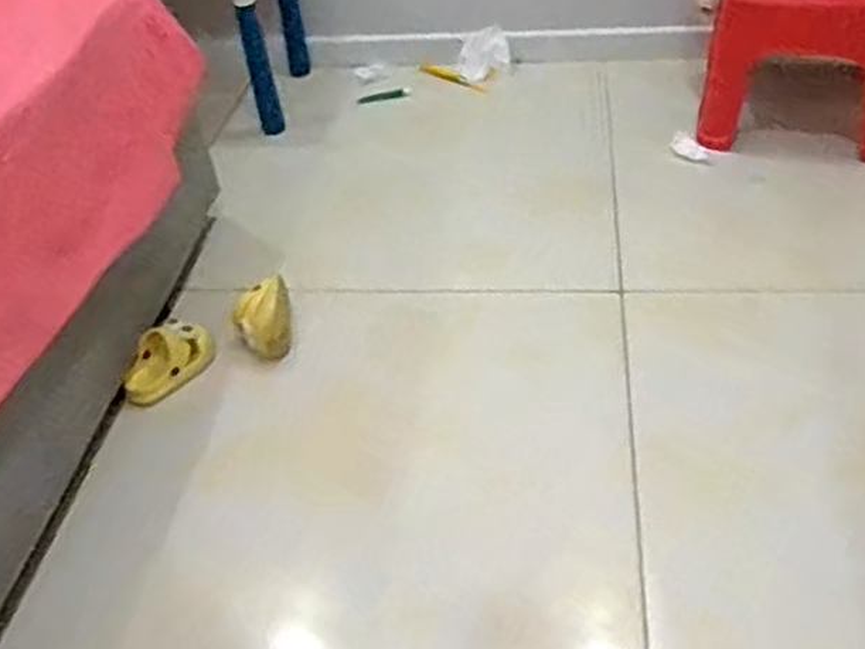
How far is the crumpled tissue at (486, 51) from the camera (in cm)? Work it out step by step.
Endpoints: (483, 28), (483, 81)
True size ≈ 11.8 cm
Size in pixels = 81 - 28 = 53 px
Focal length ≈ 850 px
Distance from the camera = focal length · true size / size in pixels = 850 · 11.8 / 53 = 189.2 cm
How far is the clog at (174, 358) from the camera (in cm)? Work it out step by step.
Endpoints: (124, 398), (210, 334)
True size ≈ 14.9 cm
Size in pixels = √((210 - 124)² + (398 - 334)²) = 107 px
Distance from the camera = focal length · true size / size in pixels = 850 · 14.9 / 107 = 118.4 cm
